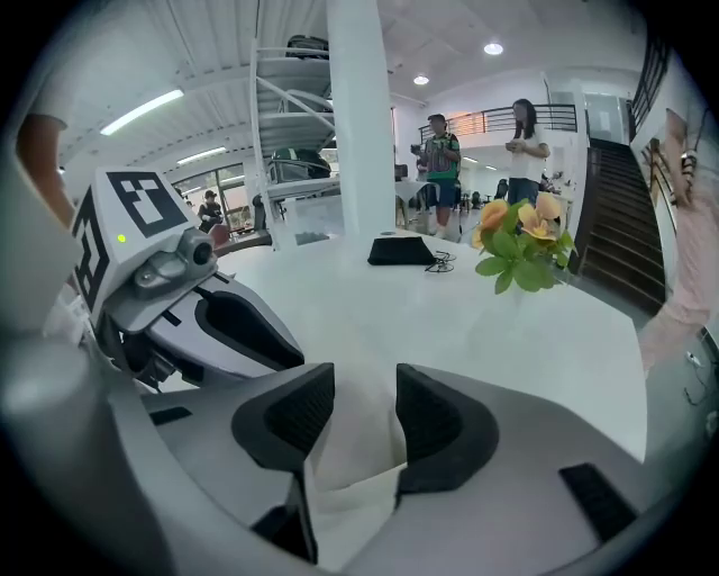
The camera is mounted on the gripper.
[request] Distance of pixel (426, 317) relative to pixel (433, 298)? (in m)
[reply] 0.046 meters.
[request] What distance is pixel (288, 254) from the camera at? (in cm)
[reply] 50.0 centimeters.
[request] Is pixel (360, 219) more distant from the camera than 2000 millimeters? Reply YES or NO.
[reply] NO.
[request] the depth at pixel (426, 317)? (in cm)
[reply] 20.3 centimeters.
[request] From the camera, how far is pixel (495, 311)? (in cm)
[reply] 19.7 centimeters.
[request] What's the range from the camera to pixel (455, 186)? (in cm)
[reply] 170.3 centimeters.
